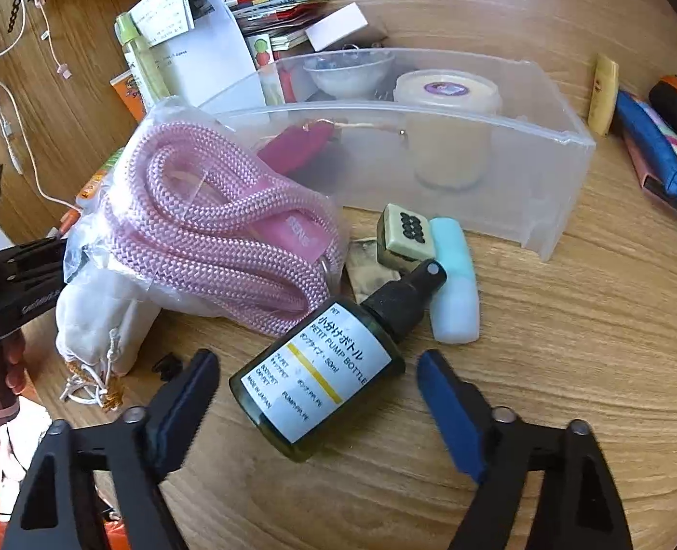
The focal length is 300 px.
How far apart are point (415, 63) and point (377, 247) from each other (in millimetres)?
197

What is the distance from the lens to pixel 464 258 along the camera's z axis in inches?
5.40

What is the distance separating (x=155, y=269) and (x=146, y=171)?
0.120 ft

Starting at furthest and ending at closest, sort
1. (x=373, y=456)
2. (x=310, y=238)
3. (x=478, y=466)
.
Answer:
(x=310, y=238)
(x=373, y=456)
(x=478, y=466)

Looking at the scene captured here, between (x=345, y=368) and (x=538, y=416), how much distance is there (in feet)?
0.30

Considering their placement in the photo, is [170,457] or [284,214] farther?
[284,214]

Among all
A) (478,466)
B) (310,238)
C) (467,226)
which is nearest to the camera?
(478,466)

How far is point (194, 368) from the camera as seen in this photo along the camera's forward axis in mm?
88

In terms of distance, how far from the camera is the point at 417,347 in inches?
5.07

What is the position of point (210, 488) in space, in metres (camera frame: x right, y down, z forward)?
(-0.055, 0.095, 0.098)

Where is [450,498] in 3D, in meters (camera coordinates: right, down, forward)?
(0.045, 0.086, 0.086)

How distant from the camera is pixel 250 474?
0.336 ft

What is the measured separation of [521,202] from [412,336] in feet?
0.29

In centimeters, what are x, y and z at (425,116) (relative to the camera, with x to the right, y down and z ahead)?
(4.0, -7.0, 11.6)

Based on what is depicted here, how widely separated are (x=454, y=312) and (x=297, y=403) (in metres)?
0.08

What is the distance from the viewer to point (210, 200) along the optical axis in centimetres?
10.1

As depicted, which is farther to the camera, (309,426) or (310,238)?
(310,238)

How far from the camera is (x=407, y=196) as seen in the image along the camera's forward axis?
0.16 meters

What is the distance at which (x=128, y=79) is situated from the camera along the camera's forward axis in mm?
285

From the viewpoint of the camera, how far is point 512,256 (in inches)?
5.90

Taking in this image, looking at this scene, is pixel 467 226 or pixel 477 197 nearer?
pixel 477 197

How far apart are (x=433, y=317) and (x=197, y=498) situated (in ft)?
0.45

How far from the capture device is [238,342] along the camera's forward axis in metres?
0.14
